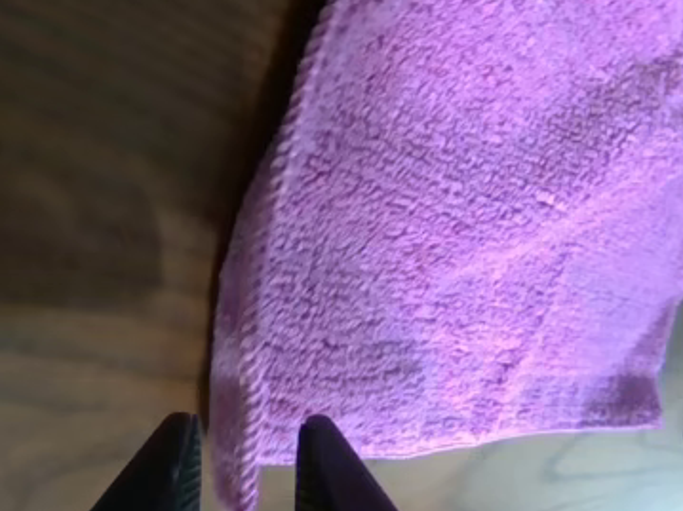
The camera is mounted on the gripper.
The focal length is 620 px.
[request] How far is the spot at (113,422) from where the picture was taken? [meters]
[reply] 0.115 meters.
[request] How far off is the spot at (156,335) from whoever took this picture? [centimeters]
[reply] 11.3 centimeters.
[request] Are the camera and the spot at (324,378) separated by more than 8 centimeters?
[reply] Yep.
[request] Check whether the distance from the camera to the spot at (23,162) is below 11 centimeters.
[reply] Yep.
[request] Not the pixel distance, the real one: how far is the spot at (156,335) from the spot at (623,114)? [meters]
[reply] 0.144 meters.
